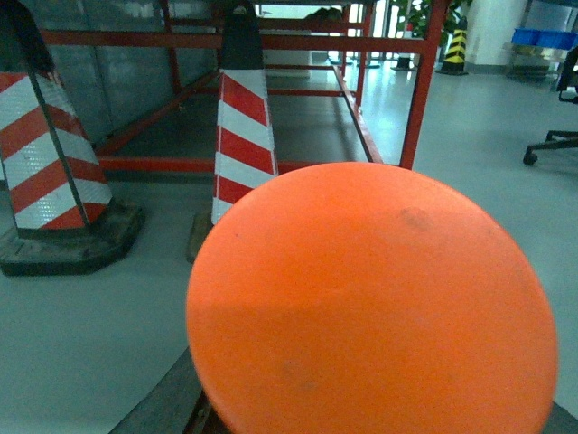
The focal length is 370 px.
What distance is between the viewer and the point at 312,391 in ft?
0.21

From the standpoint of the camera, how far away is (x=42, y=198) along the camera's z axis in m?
0.96

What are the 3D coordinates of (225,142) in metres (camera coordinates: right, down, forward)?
(-0.184, -0.221, 0.948)

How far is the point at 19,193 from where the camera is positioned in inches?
37.46

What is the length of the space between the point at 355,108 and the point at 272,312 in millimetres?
2214

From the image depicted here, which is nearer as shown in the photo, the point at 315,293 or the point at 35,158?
the point at 315,293

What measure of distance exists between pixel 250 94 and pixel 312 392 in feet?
3.04

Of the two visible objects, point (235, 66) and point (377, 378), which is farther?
point (235, 66)

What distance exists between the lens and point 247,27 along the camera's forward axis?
0.85 meters

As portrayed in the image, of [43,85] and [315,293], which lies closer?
[315,293]

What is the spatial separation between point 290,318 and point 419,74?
49.10 inches

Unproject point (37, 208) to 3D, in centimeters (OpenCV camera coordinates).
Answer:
(-69.4, -5.0, 97.3)

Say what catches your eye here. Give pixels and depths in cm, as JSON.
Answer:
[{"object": "capacitor", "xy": [371, 307], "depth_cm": 6.8}]

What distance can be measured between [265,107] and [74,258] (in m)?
0.65

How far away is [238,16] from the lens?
858 millimetres

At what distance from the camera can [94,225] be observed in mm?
1049

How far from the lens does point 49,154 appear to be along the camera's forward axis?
92.2cm

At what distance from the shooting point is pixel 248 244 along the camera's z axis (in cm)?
7.8
